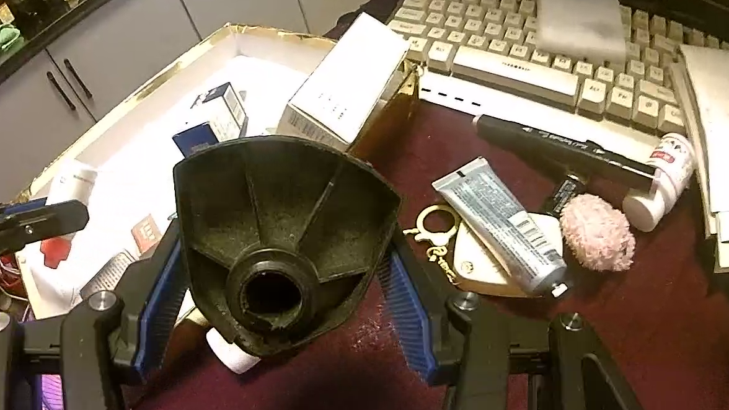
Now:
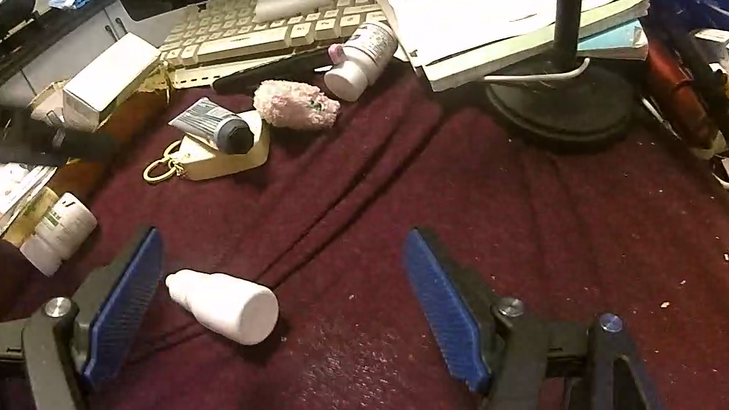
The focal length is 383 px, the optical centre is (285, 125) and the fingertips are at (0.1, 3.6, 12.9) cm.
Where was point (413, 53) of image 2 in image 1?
[714, 214]
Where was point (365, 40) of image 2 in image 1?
[678, 168]
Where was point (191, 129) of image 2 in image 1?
[481, 229]
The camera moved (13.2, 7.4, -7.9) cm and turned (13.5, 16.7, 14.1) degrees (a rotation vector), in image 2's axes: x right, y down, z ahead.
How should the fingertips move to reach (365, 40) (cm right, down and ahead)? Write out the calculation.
Same point in image 1: (678, 168)
Lens distortion: too large to triangulate
Depth ~ 27.1 cm
Right of the camera ~ 5.9 cm
Down from the camera ~ -6.3 cm
From the fingertips = (right, down, depth) - fingertips = (5.9, -6.3, 27.1) - (0.1, 3.6, 12.9) = (5.8, -9.9, 14.2) cm
Would closing now pinch that exact spot? no
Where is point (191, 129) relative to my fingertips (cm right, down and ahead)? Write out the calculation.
Same point in image 1: (481, 229)
Lens distortion: too large to triangulate
Depth ~ 26.3 cm
Right of the camera = (x - centre x) * depth / focal length = (191 - 285) * 26.3 / 383 = -6.5 cm
Down from the camera = (y - centre y) * depth / focal length = (129 - 125) * 26.3 / 383 = 0.3 cm
From the fingertips = (right, down, depth) - fingertips = (-6.5, 0.3, 26.3) - (0.1, 3.6, 12.9) = (-6.6, -3.3, 13.4) cm
Would closing now pinch that exact spot? no
